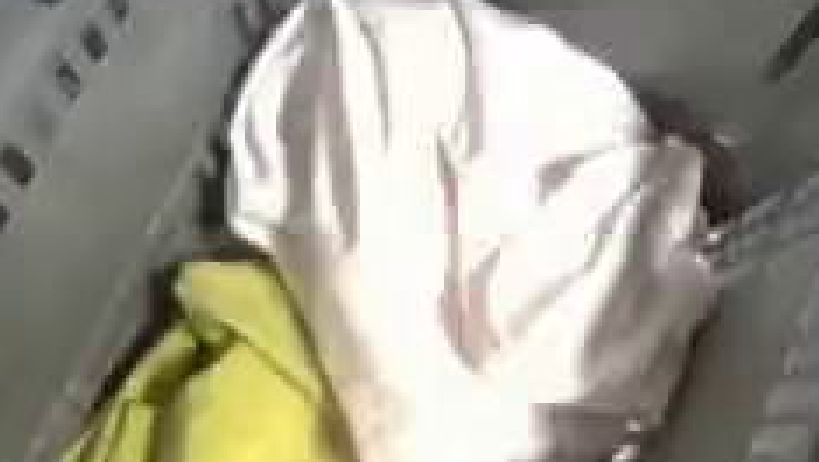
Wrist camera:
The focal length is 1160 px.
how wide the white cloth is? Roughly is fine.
224 millimetres.
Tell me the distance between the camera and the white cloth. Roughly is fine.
467 millimetres.
